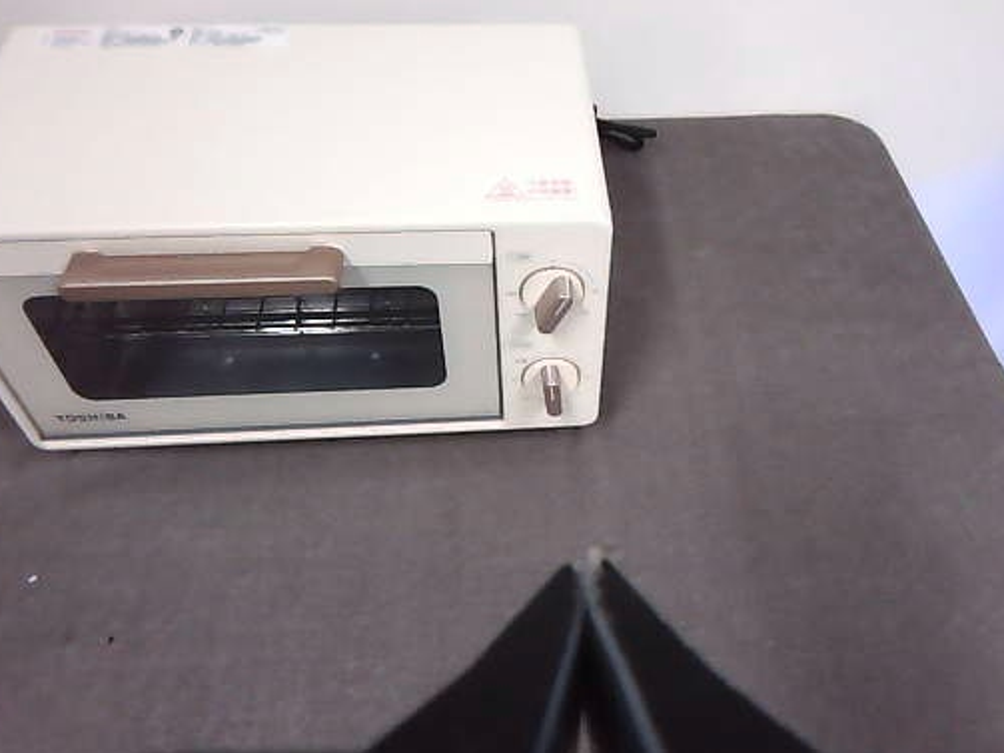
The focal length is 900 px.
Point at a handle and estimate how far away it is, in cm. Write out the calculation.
Pixel: (264, 272)
Opposite edges: (62, 277), (341, 270)
Size in the image = √((341 - 62)² + (277 - 270)²) = 279 px
Physical size ≈ 13.3 cm
Distance = focal length × physical size / size in the image = 900 × 13.3 / 279 = 42.9 cm
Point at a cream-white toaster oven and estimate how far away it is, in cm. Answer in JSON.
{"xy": [224, 232], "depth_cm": 45.1}
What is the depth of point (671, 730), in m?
0.085
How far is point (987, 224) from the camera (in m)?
1.098
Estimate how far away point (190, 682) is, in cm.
50.3
